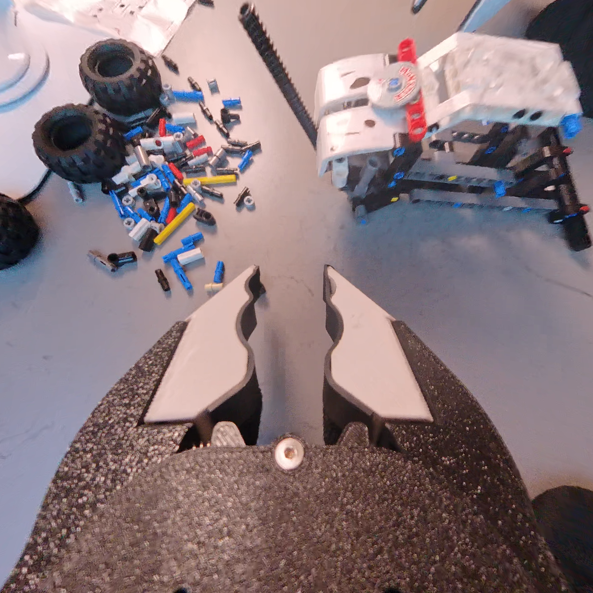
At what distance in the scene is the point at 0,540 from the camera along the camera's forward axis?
139 millimetres

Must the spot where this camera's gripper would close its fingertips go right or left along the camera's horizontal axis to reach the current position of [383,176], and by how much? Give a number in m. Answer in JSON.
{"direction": "right", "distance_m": 0.049}

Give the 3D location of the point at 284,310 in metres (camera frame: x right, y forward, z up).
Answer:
(-0.008, 0.173, -0.010)

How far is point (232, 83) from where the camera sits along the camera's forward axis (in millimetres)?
216

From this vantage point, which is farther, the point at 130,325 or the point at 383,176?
the point at 130,325

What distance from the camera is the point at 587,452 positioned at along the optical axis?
154mm

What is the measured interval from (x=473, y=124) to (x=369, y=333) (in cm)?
17.3

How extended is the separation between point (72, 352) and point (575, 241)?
35.6 cm

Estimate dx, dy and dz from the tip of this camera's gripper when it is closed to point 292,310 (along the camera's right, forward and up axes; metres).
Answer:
(-0.002, 0.020, -0.024)

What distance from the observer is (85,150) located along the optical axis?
6.65 inches

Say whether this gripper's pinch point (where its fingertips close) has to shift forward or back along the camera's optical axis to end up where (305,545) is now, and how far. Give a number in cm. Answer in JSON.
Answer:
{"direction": "back", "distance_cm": 11.2}

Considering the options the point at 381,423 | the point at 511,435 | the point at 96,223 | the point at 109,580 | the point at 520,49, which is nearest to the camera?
the point at 109,580

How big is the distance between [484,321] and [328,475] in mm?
176

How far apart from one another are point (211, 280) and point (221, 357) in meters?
0.108

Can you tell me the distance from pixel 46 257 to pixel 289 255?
6.84 inches

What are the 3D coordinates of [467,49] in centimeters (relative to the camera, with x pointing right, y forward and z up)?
(7.7, 11.2, 11.1)

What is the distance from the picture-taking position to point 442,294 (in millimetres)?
177

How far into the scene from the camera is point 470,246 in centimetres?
18.5

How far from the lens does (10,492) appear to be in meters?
0.145

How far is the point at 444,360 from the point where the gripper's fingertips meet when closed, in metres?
0.115

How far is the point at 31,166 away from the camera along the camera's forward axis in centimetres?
19.0

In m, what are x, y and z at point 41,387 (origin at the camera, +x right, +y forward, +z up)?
(-0.162, 0.158, -0.058)

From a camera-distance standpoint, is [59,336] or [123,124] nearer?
[59,336]

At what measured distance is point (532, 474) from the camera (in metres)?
0.151

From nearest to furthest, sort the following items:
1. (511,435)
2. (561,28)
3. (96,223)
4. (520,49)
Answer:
(520,49)
(511,435)
(96,223)
(561,28)

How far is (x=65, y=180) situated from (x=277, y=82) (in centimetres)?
18.8

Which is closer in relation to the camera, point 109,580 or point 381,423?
point 109,580
